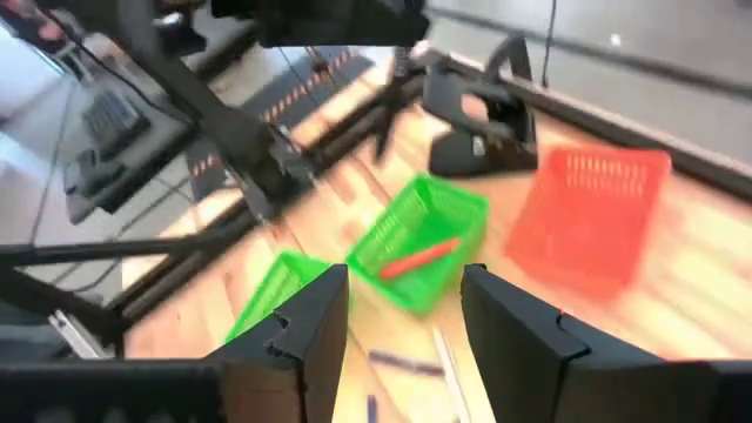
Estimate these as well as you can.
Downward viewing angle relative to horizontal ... 46 deg
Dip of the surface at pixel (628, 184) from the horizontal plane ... 78 deg
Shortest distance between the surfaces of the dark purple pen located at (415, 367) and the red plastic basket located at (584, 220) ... 128 mm
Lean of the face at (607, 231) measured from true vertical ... 87 deg
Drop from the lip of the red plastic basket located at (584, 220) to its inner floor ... 54 mm
